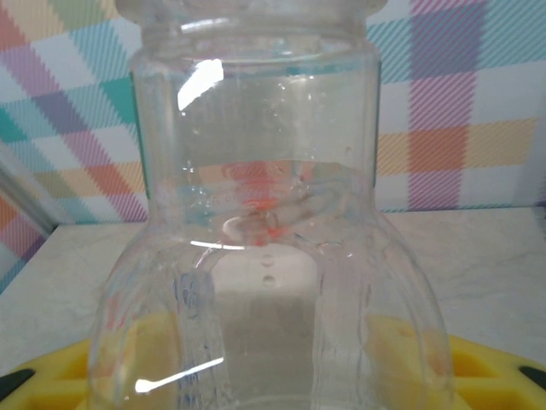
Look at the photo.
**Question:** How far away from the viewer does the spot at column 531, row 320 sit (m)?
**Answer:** about 0.452m

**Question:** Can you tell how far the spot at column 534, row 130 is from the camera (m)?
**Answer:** about 0.508m

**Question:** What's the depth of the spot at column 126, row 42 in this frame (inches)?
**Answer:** about 21.2in

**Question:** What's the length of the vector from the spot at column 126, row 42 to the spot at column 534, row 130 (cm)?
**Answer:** about 65.4cm

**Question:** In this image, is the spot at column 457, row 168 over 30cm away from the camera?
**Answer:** yes

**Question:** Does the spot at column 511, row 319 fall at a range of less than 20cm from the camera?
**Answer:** no

